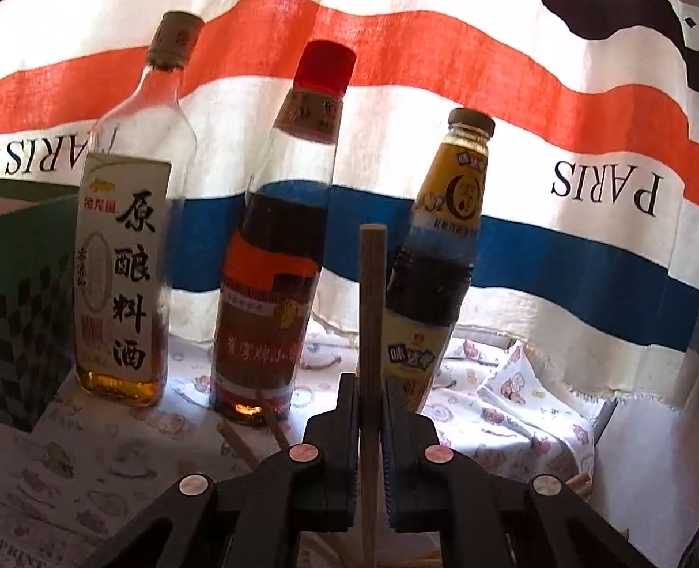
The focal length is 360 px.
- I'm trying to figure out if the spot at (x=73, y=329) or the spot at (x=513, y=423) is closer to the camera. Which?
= spot at (x=73, y=329)
